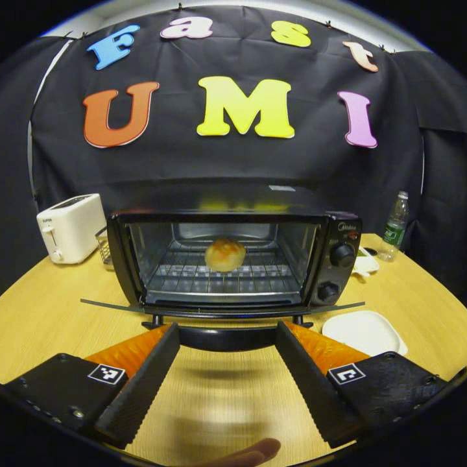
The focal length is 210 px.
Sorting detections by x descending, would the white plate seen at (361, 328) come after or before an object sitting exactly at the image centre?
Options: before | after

before

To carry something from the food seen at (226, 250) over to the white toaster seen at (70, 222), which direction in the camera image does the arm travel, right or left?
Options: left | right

left

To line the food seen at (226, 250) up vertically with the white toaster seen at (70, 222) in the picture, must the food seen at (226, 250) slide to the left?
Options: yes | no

yes

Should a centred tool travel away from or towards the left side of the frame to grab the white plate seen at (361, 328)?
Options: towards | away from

away from

